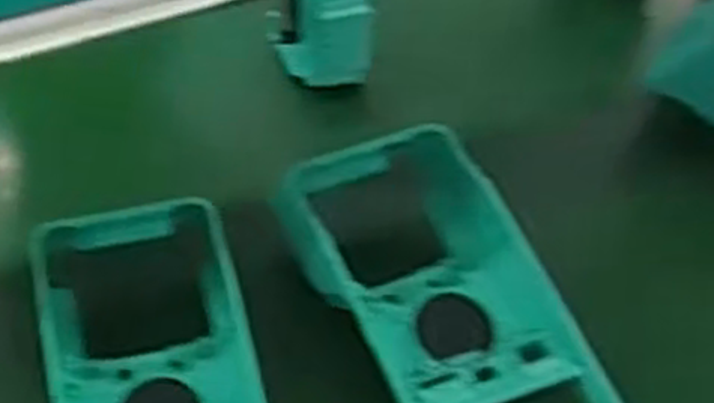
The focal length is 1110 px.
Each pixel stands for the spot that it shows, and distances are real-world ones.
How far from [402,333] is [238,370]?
73 mm

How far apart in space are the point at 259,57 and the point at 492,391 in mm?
276

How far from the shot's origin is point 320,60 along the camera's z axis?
2.054ft

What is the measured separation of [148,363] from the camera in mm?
472

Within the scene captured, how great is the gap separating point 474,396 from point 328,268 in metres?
0.080

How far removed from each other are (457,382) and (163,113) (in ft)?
0.823

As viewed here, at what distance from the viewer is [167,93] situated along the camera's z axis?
2.054ft

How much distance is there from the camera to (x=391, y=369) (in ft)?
1.482

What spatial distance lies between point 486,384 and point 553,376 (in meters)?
0.027

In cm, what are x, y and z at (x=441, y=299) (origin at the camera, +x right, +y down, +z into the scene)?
(3.6, 4.3, 48.9)

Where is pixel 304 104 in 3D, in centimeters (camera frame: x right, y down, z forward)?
(-3.0, -5.4, 62.7)

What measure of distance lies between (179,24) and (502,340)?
30.4 centimetres

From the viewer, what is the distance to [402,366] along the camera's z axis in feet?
1.496

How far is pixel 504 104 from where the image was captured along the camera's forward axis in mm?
743

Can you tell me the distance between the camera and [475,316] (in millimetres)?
486

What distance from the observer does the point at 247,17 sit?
673 mm

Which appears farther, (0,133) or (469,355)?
(0,133)

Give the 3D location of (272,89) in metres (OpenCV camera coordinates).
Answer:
(-0.048, -0.064, 0.634)

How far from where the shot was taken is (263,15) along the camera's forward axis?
0.673 metres
